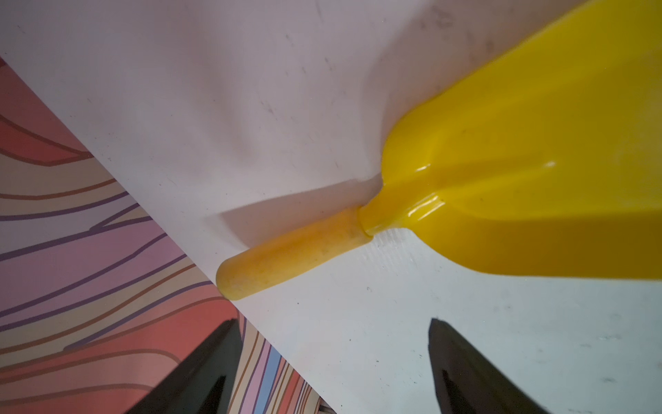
Measured across, the handle comes to 2.2 cm.
